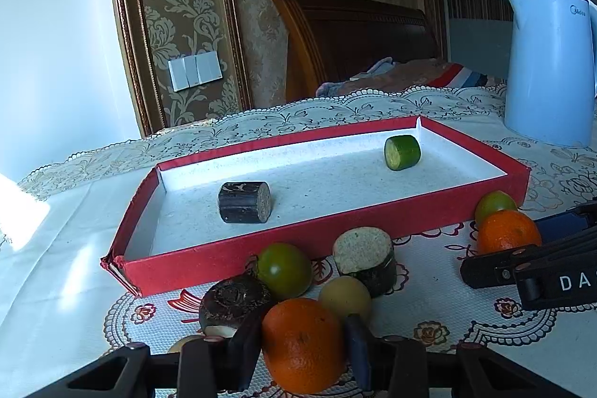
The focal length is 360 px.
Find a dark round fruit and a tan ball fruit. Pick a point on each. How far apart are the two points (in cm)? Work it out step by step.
Dark round fruit: at (234, 299), depth ≈ 18.2 cm
Tan ball fruit: at (345, 296), depth ≈ 17.6 cm
Gap in the image plane ≈ 5.7 cm
Depth gap = 18.2 - 17.6 = 0.6 cm
Distance = sqrt(gap in the image plane^2 + depth gap^2) = sqrt(5.7^2 + 0.6^2) = 5.7 cm
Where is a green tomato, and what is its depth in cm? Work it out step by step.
Position in the image: (284, 269)
Edges: (263, 249), (306, 291)
Span in pixels = sqrt((306 - 263)^2 + (291 - 249)^2) = 60 px
Physical span ≈ 3.4 cm
Distance = focal length * physical span / span in pixels = 360 * 3.4 / 60 = 20.4 cm
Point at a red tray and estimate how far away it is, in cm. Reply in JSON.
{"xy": [231, 261], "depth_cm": 21.5}
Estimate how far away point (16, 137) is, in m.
0.609
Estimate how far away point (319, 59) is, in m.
1.190
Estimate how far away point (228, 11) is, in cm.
91.8
